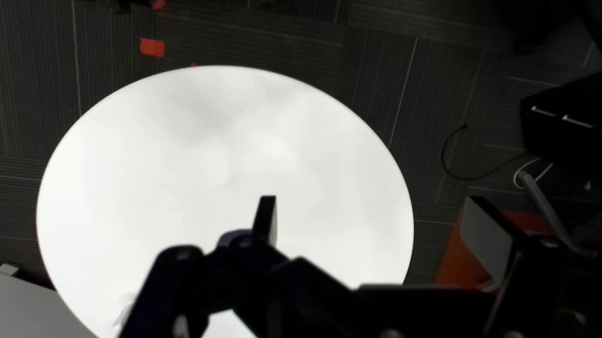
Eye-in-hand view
The 3D distance between the spot at pixel 293,245 and the spot at pixel 557,47 comes to 133 cm.
Looking at the spot at pixel 557,47 and the spot at pixel 347,176, what sits nearer the lens is the spot at pixel 347,176.
Between the spot at pixel 73,63 and the spot at pixel 293,245, the lens is nearest to the spot at pixel 293,245.
The photo places the spot at pixel 331,61 at a depth of 126 cm.
Judging by eye, the spot at pixel 427,127 is 138 cm from the camera.
